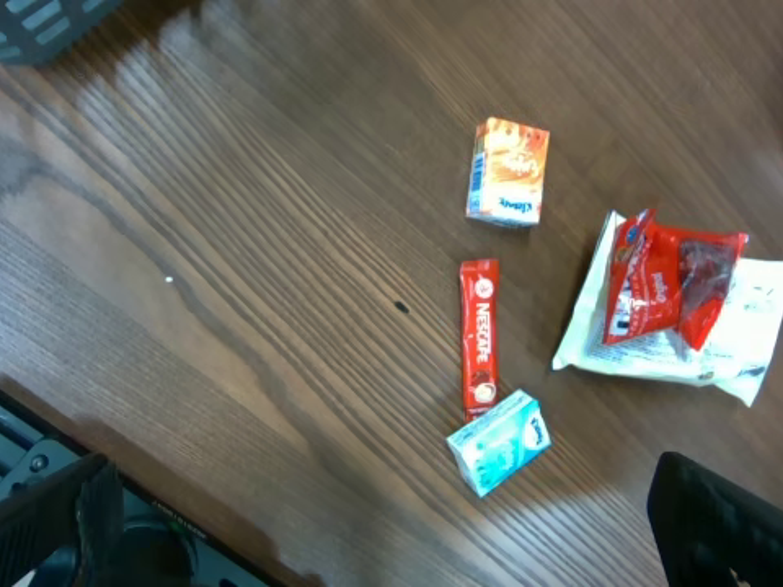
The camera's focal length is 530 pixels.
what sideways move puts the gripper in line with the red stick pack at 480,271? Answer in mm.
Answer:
Right: 74 mm
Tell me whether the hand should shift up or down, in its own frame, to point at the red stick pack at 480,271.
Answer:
Down
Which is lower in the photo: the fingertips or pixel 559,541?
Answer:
Pixel 559,541
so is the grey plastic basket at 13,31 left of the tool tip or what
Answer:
Yes
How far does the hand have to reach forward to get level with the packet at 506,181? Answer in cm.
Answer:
About 32.3 cm
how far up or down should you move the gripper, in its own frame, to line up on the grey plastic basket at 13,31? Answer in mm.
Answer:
Up: 75 mm
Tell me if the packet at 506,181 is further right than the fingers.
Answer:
Yes
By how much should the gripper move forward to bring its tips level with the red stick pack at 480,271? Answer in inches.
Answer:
About 12.2 in
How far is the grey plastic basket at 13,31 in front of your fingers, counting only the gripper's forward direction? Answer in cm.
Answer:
About 22.9 cm
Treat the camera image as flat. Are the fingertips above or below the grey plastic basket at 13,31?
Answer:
Below
